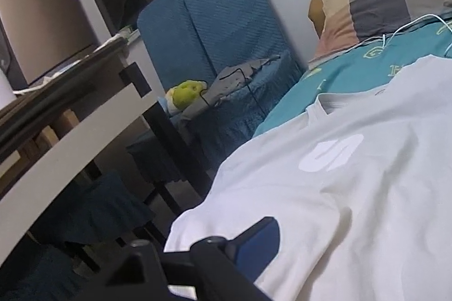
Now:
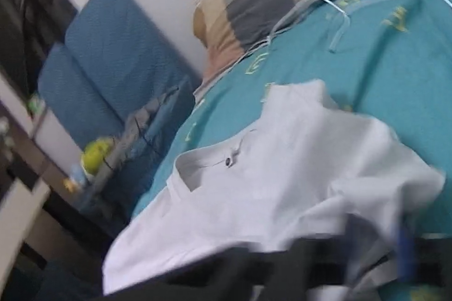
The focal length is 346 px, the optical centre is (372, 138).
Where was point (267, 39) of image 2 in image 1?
[382, 36]
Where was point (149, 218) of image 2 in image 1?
[287, 129]
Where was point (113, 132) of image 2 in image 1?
[203, 78]
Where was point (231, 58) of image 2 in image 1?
[346, 44]
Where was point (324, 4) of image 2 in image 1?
[436, 22]
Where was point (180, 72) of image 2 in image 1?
[282, 45]
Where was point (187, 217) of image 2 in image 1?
[346, 124]
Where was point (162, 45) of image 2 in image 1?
[272, 16]
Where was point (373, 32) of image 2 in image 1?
out of view
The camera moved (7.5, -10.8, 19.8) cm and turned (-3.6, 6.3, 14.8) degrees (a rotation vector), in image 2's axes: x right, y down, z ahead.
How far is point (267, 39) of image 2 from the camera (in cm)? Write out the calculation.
Same point in image 1: (382, 36)
Lens distortion: too large to triangulate
Depth by eye ≈ 69.7 cm
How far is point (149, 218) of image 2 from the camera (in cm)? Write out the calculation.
Same point in image 1: (287, 129)
Lens distortion: too large to triangulate
Depth by eye ≈ 36.0 cm
